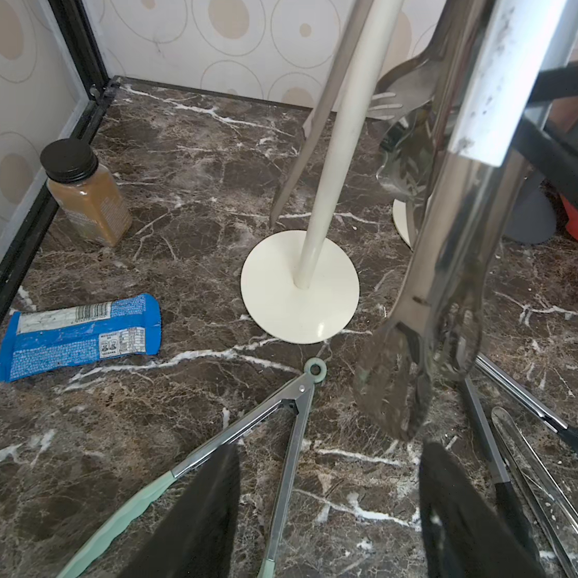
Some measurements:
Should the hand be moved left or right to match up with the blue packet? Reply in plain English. The blue packet is positioned to the gripper's left.
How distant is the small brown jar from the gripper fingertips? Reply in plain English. The separation between the fingertips and the small brown jar measures 343 mm.
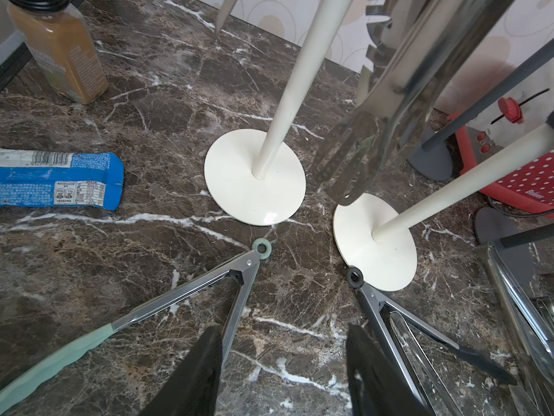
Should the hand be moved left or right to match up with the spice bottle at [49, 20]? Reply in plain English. The spice bottle is positioned to the gripper's left.
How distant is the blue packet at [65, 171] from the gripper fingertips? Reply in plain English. The separation between the fingertips and the blue packet measures 265 mm.
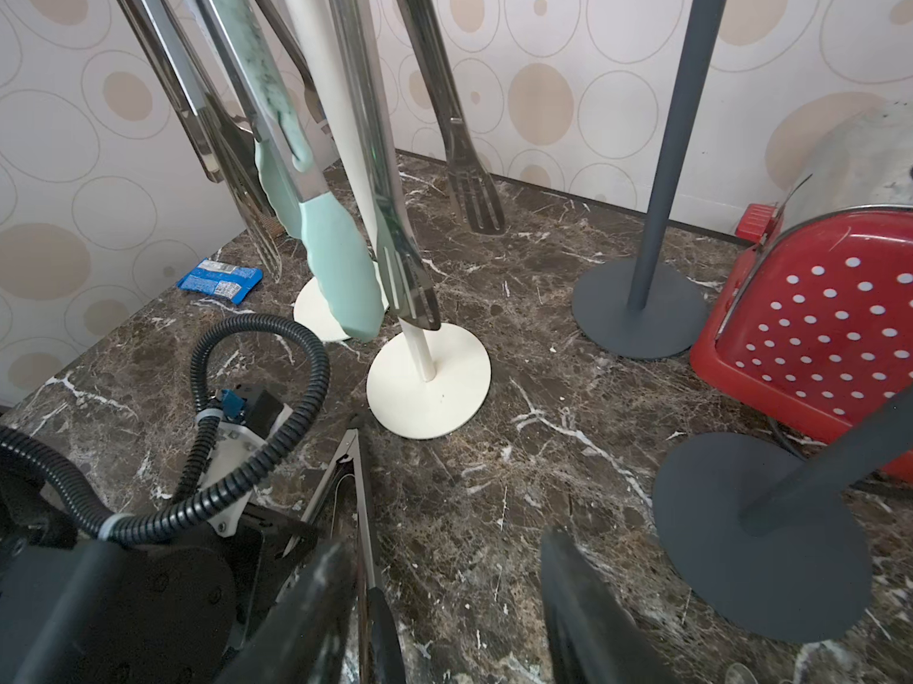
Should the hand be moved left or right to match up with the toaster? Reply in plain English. The toaster is positioned to the gripper's right.
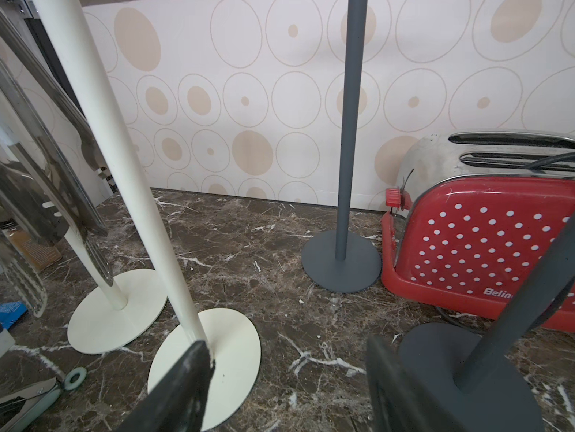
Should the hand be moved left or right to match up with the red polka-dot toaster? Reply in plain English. The red polka-dot toaster is positioned to the gripper's right.
